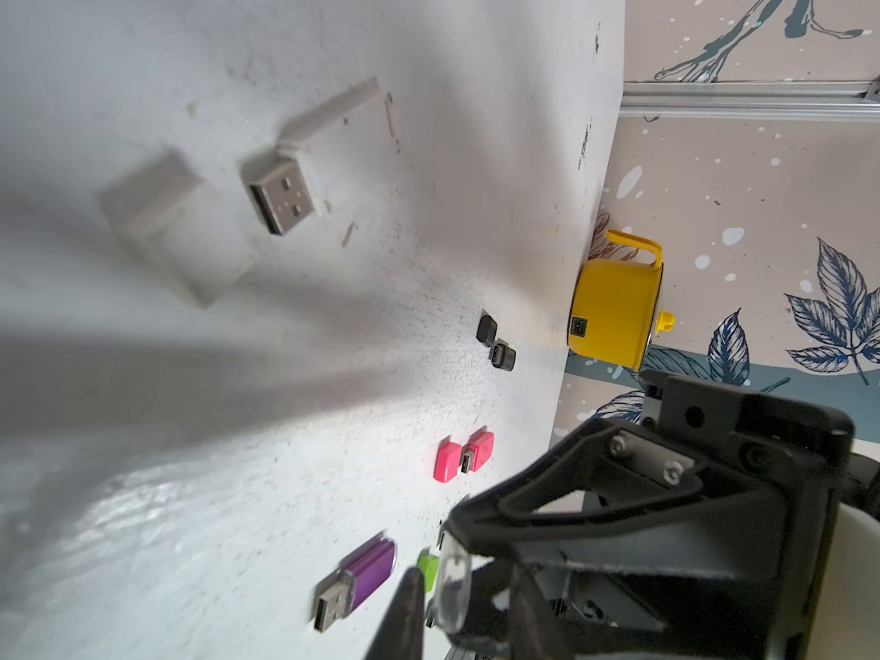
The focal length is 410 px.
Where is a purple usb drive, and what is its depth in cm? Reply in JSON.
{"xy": [362, 577], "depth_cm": 16.4}
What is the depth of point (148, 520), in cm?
8.5
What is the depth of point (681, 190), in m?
0.749
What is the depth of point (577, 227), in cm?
55.1
